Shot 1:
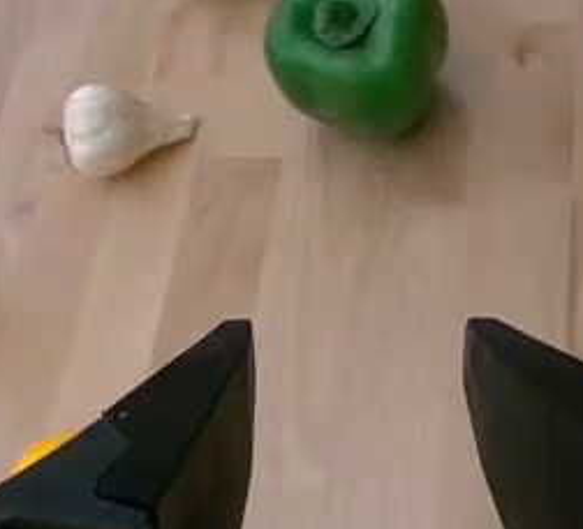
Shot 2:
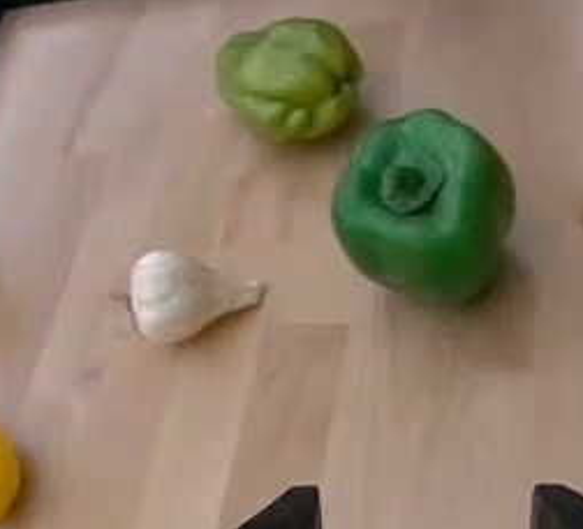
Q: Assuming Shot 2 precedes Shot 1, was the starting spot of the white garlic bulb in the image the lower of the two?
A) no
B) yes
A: B
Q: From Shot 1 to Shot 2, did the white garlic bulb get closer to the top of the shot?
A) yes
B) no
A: B
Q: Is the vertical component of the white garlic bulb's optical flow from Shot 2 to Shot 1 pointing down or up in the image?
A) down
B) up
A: B
